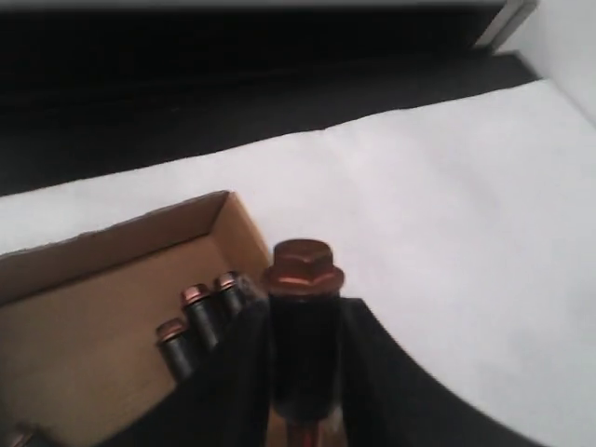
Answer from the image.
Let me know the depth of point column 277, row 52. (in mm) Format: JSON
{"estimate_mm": 324}
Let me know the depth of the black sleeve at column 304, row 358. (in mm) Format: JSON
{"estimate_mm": 102}
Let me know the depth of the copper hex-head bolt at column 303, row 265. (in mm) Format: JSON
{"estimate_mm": 103}
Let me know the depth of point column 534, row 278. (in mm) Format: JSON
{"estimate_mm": 304}
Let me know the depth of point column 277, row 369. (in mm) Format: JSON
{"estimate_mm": 106}
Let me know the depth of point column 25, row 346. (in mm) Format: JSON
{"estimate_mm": 201}
